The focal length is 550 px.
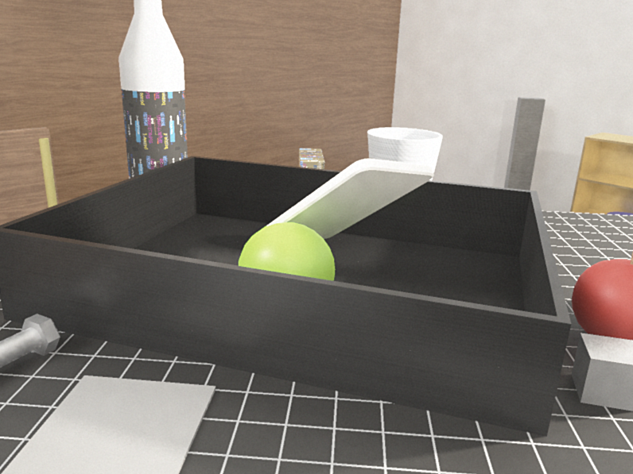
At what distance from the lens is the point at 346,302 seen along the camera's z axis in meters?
0.335

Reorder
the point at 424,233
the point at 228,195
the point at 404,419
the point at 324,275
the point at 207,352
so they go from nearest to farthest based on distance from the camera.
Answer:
the point at 404,419
the point at 207,352
the point at 324,275
the point at 424,233
the point at 228,195

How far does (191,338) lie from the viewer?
1.249 ft

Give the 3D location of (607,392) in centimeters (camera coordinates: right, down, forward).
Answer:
(18.5, 9.9, 34.9)

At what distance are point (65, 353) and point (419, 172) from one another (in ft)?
0.925

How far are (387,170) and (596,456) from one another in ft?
0.694

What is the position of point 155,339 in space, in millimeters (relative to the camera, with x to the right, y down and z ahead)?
(-115, 73, 391)

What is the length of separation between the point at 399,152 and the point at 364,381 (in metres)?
0.355

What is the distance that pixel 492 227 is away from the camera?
23.10 inches

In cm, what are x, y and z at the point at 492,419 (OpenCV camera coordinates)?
(10.6, 11.0, 33.0)

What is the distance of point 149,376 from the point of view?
1.201ft

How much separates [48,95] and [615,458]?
9.167 ft

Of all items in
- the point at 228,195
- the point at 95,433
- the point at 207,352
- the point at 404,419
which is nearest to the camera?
the point at 95,433

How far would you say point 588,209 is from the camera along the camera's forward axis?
232.6cm

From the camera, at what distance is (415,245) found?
0.610m

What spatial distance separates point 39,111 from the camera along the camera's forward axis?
2.567 metres

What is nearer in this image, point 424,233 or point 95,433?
point 95,433

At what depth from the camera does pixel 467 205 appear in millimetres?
587

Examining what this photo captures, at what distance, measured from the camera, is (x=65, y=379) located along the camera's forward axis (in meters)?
0.360

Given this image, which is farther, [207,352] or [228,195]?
[228,195]

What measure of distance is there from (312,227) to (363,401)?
16.8cm

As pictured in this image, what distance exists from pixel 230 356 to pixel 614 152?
227.9 centimetres
